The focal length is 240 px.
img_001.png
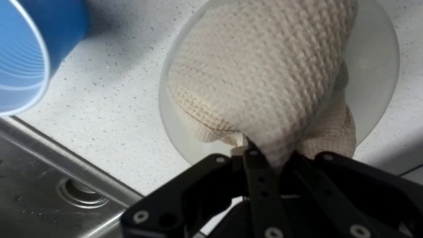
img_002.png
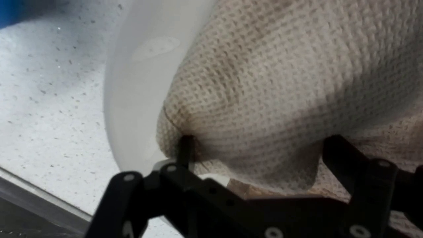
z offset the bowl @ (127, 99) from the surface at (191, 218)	3.9 inches
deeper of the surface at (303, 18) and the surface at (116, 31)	the surface at (116, 31)
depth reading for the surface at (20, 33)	6.5 inches
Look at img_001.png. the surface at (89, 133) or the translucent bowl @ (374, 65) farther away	the surface at (89, 133)
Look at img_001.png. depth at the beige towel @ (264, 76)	4.6 inches
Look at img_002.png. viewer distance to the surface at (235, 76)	4.9 inches
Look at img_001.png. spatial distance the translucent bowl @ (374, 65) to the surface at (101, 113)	11.6 inches
